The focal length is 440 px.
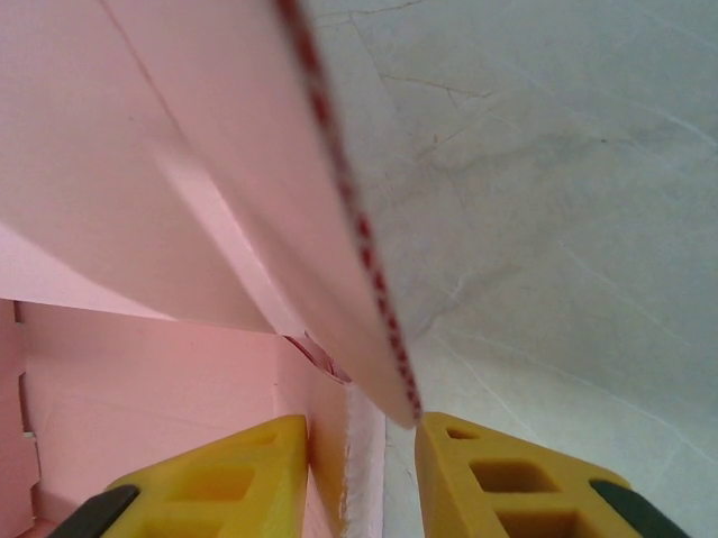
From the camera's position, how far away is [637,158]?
0.315 ft

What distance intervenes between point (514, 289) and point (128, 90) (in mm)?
126

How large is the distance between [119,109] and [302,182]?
0.214 feet

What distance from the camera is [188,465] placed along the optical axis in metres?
0.069

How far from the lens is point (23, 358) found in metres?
0.165

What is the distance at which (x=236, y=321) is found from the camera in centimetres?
13.1

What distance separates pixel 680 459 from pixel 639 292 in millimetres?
40

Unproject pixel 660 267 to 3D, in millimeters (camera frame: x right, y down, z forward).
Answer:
(67, 0, 97)

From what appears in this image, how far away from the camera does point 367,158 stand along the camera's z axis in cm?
11.6

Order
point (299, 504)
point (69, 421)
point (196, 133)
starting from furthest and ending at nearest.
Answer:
point (69, 421)
point (196, 133)
point (299, 504)

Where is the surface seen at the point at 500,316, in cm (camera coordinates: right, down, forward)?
(3.5, 1.2, 11.0)

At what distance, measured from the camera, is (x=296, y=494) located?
7.8 centimetres

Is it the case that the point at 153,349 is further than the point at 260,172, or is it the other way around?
the point at 153,349

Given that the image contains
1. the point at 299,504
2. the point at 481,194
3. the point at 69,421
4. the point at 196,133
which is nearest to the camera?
the point at 299,504

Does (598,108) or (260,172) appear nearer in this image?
(598,108)

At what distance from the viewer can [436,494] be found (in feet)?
0.233

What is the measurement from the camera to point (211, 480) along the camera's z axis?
72mm

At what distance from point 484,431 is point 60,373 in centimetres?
15.7

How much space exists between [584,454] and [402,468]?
0.157 feet

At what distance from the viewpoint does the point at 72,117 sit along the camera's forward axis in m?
0.141

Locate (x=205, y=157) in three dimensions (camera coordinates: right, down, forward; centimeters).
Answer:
(-4.5, -3.3, 12.9)

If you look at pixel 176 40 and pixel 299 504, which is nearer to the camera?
pixel 299 504

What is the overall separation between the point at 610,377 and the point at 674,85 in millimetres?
65
